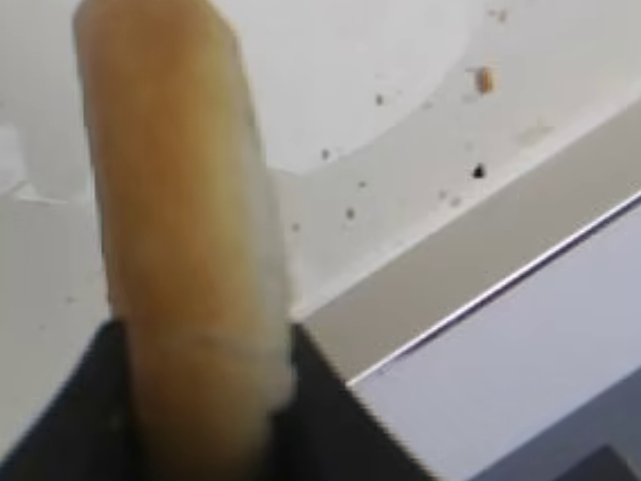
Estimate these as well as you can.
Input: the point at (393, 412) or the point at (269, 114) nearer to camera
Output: The point at (269, 114).
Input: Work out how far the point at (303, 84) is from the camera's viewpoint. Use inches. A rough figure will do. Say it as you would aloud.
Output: Ten inches.
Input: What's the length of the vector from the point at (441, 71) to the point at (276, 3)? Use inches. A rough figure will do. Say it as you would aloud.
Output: Two inches.
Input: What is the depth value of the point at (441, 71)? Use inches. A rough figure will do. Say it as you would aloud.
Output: Eleven inches.
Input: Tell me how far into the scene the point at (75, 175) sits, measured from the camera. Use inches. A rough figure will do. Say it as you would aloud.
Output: Ten inches.
